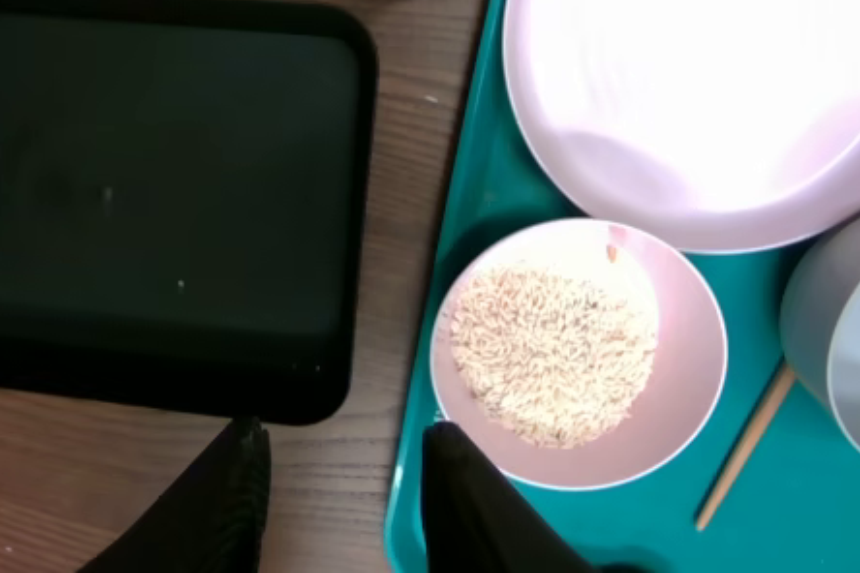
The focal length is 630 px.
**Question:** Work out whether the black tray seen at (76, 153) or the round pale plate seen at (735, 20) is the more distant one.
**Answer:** black tray

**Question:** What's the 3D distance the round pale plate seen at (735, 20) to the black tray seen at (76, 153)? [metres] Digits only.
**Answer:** 0.311

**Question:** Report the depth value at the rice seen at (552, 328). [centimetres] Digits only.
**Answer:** 29.2

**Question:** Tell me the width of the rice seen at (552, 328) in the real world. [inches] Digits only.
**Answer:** 3.6

